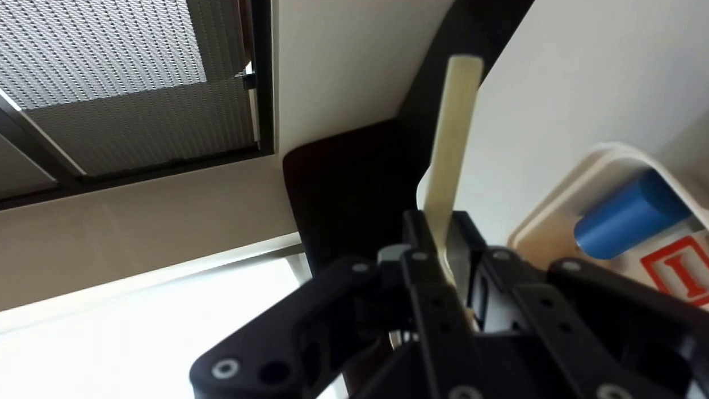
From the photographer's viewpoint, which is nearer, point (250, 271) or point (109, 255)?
point (109, 255)

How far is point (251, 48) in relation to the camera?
0.779 meters

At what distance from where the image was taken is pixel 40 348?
3.525ft

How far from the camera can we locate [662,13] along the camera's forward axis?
21.1 cm

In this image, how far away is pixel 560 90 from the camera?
0.285 metres

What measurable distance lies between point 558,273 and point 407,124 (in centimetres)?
102.2

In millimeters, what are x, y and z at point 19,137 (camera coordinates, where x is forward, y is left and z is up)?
(802, 637, 118)

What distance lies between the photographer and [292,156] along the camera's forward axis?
3.675ft

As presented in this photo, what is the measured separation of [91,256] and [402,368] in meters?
1.140

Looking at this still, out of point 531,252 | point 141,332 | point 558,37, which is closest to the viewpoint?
point 558,37

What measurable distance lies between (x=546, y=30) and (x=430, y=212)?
0.197 m

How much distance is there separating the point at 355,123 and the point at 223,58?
0.421 meters

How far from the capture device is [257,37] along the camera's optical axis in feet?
2.405

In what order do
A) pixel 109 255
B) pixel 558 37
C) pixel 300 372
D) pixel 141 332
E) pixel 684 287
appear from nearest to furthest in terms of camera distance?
pixel 300 372
pixel 684 287
pixel 558 37
pixel 109 255
pixel 141 332

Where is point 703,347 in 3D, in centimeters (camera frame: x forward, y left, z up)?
(9.1, -7.6, -3.3)

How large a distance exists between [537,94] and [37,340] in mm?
1295

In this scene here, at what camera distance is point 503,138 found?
0.356 meters

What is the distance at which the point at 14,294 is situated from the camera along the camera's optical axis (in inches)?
38.34

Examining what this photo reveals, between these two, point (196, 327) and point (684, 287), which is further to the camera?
point (196, 327)

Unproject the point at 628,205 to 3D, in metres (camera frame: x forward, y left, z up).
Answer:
(0.221, -0.146, -0.003)

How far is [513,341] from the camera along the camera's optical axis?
0.306ft

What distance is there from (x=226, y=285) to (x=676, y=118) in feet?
3.699
